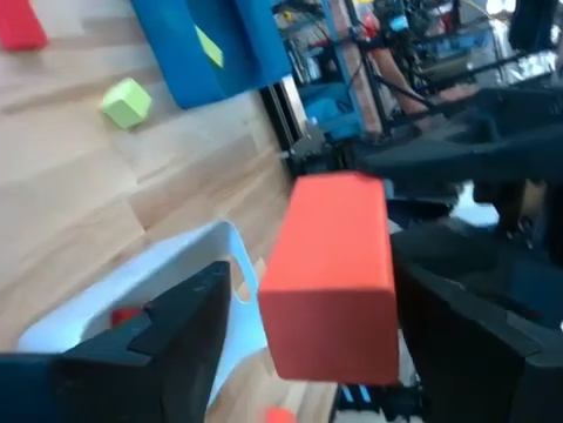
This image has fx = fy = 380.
[request] Which of the gripper's sides, left or right, faces away from the green block located at (126, 103) from the wrist camera's view?
[reply] right
[request] If you had to nudge the green block located at (126, 103) into the gripper's reach, which direction, right or left, in the camera frame would you nudge it?
[reply] right
[request] A laser rangefinder at the camera fires one pulse that strikes both the green block located at (126, 103) and the orange block located at (326, 293). Does the reflection off the green block located at (126, 103) come back later?
[reply] yes
[request] In a depth map coloured red for near and blue for far, would the green block located at (126, 103) be redder than the orange block located at (326, 293)?
[reply] no
